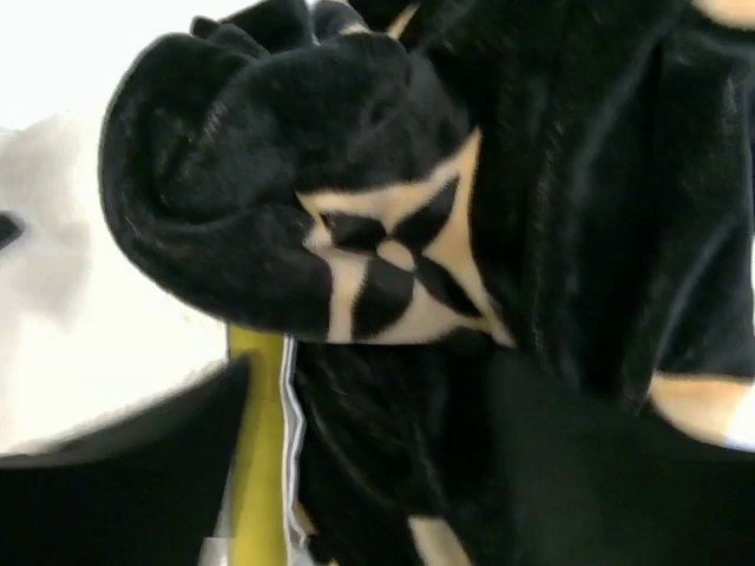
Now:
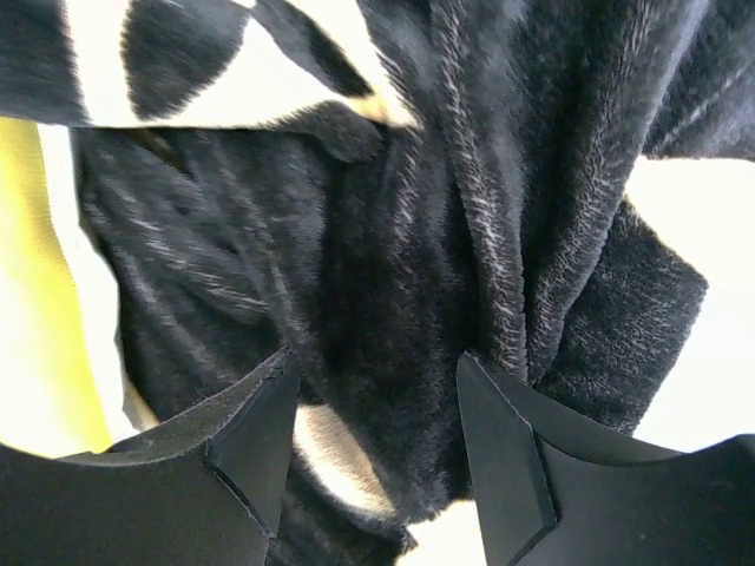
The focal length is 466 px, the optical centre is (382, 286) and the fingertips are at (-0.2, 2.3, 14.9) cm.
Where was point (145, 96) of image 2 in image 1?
[359, 330]
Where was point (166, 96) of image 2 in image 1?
[370, 330]
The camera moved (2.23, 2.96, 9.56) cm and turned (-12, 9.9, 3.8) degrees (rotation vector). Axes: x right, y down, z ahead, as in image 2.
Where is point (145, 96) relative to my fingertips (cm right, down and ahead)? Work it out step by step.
Match in image 1: (359, 330)
Lens distortion: small
Without the rotation = (359, 330) rotated by (12, -9.9, -3.8) degrees = (276, 236)
Shift in y = 236 - 96 = 140 px
Pixels from centre = 236 - 286 = -50 px
Depth = (focal length · move down - pixels from centre · move ahead) / shift = (466 · 2.96 - (-50) · 9.56) / 140 = (1379.36 - (-478)) / 140 = 1857.36 / 140 = 13.3 cm
Right of the camera = (x - centre x) · depth / focal length = (145 - 382) · 13.3 / 466 = -6.8 cm
Down from the camera = (y - centre y) · depth / focal length = (96 - 286) · 13.3 / 466 = -5.4 cm
Offset = (right, down, depth) - fingertips = (-6.8, -5.4, 13.3) - (-0.2, 2.3, 14.9) = (-6.6, -7.7, -1.6) cm
Would closing now pinch that exact spot? no
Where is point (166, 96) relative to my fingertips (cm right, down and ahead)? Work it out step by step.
Match in image 1: (370, 330)
Lens distortion: small
Without the rotation = (370, 330) rotated by (12, -9.9, -3.8) degrees = (288, 235)
Shift in y = 235 - 96 = 139 px
Pixels from centre = 235 - 286 = -51 px
Depth = (focal length · move down - pixels from centre · move ahead) / shift = (466 · 2.96 - (-51) · 9.56) / 139 = (1379.36 - (-487.56)) / 139 = 1866.92 / 139 = 13.4 cm
Right of the camera = (x - centre x) · depth / focal length = (166 - 382) · 13.4 / 466 = -6.2 cm
Down from the camera = (y - centre y) · depth / focal length = (96 - 286) · 13.4 / 466 = -5.5 cm
Offset = (right, down, depth) - fingertips = (-6.2, -5.5, 13.4) - (-0.2, 2.3, 14.9) = (-6.0, -7.8, -1.5) cm
Would closing now pinch that exact spot? no
